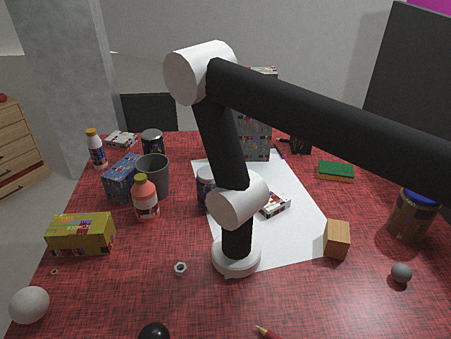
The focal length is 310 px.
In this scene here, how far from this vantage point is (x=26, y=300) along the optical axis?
0.562 m

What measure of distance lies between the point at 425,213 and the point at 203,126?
0.534 m

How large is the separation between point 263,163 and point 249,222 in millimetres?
427

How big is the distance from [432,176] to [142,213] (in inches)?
25.01

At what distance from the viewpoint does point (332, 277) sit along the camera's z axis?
0.672 m

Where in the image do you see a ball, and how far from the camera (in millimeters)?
(401, 272), 641 millimeters

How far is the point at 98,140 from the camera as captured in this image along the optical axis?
3.074ft

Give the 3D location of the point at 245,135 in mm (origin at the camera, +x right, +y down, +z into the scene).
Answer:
(62, -106, 955)

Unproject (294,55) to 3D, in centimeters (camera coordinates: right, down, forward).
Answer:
(76.2, -126.2, 341.2)

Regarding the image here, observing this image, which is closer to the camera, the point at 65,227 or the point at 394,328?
the point at 394,328

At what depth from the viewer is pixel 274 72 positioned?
2.789ft

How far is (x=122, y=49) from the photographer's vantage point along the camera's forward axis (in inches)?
189.48

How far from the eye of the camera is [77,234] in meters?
0.674

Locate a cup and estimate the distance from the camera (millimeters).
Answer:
(156, 176), 804 millimeters

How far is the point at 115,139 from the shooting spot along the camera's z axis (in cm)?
107.8

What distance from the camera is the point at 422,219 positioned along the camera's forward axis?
692 mm

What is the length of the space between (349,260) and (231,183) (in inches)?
14.28

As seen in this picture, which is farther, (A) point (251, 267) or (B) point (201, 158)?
(B) point (201, 158)

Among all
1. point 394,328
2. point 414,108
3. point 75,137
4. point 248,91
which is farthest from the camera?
point 75,137
